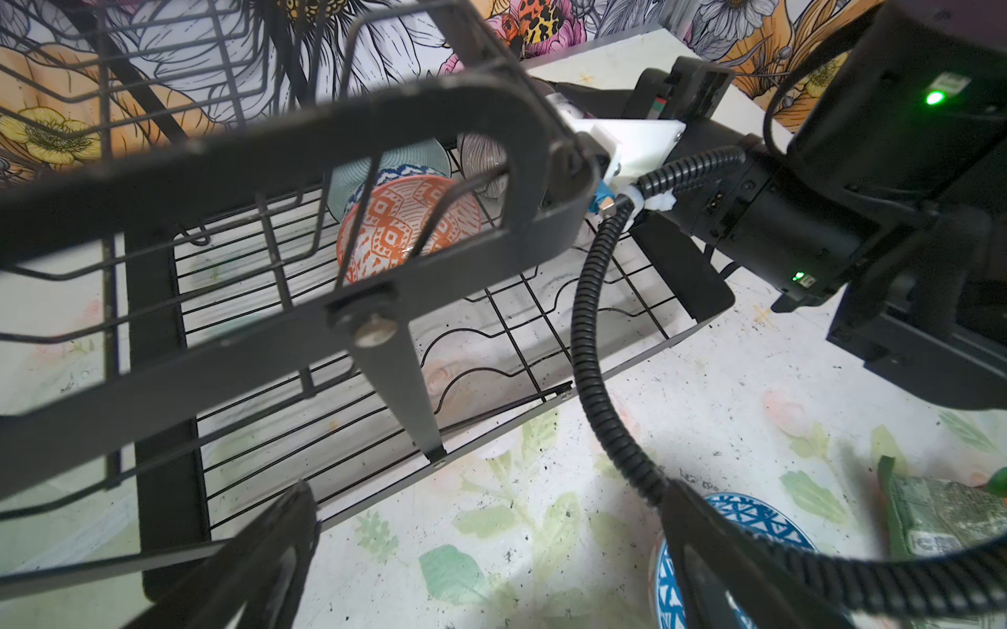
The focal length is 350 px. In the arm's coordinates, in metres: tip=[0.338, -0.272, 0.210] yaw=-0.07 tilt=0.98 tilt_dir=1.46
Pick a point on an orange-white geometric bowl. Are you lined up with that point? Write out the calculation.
Orange-white geometric bowl: at (403, 228)
Going straight down, the gripper lands at: (472, 512)
Error right in the picture: about -0.069 m
Error up in the picture: about 0.214 m
Picture right, in the arm's axes = (cos(yaw), sin(yaw)) = (cos(-0.07), sin(-0.07)) = (0.998, -0.070)
Picture up, in the arm's axes = (-sin(yaw), cos(yaw)) = (0.070, 0.998)
Move = error right * picture right + error up * picture up = -0.069 * (0.998, -0.070) + 0.214 * (0.070, 0.998) = (-0.054, 0.218) m
New position = tip + move = (0.338, -0.272) + (-0.054, 0.218) = (0.284, -0.054) m
Distance to move = sqrt((-0.054)^2 + 0.218^2) = 0.225 m
Lined up (within 0.02 m)? 0.225 >= 0.02, so no
